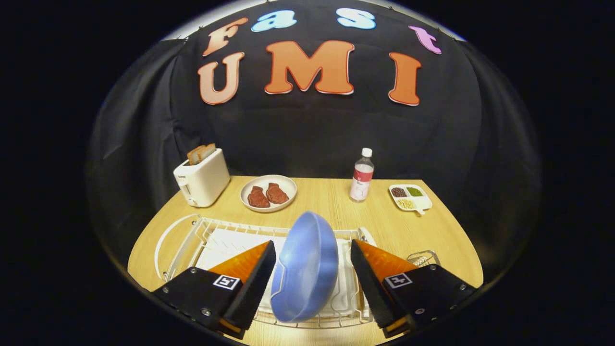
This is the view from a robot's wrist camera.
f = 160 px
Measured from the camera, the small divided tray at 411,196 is 19.0in away.
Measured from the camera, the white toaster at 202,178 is 16.3in away.
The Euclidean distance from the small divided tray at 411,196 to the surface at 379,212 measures 6.2in.
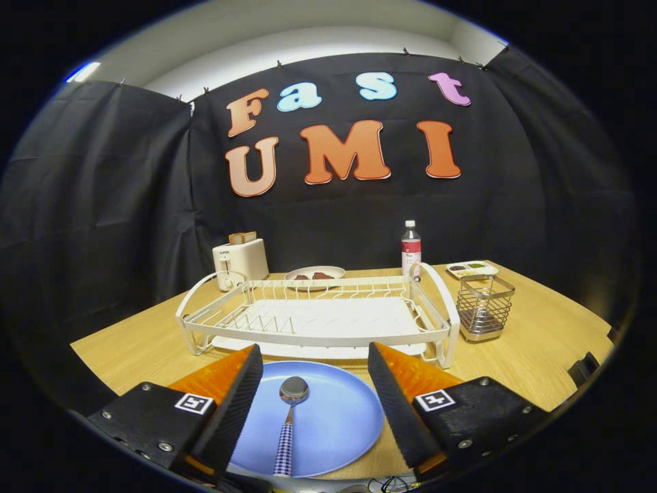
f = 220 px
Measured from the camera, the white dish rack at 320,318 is 17.2in away.
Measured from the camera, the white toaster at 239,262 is 25.2in away.
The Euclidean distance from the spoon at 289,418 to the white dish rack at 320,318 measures 10.7in.
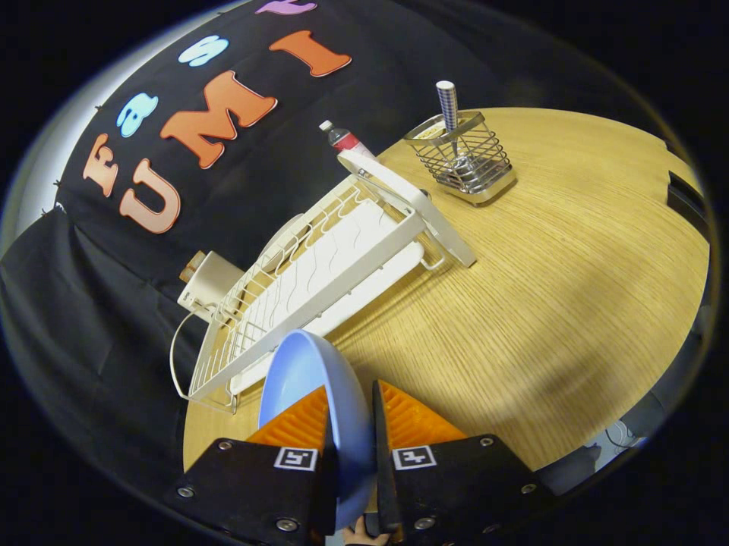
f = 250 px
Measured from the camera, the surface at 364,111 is 24.4in away.
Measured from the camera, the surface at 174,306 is 33.6in away.
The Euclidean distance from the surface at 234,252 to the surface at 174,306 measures 16.6in.
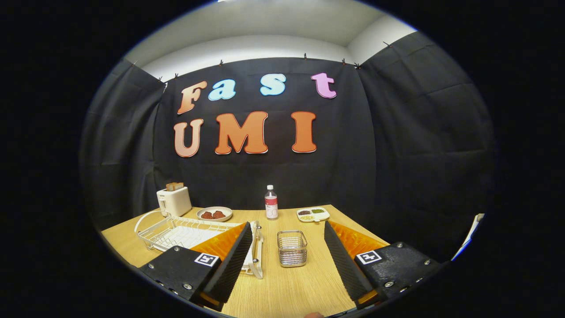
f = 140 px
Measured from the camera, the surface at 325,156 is 35.0in away.
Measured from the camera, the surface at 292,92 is 34.8in away.
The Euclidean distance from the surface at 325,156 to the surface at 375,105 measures 22.1in.
